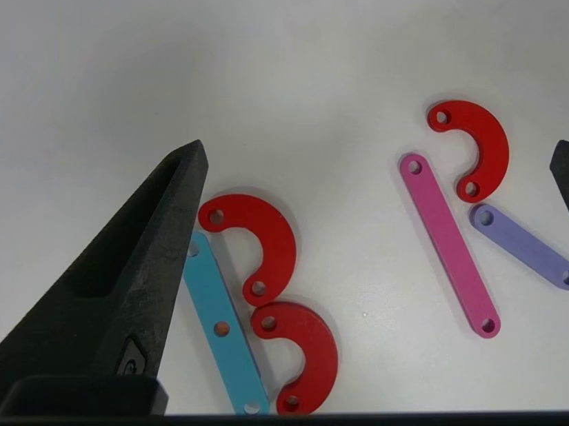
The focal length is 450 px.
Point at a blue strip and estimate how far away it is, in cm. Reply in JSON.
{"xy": [237, 366], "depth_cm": 26.2}
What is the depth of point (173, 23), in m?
0.277
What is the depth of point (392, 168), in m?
0.290
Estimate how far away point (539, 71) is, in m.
0.306
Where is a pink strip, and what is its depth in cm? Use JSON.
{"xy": [418, 176], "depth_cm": 28.6}
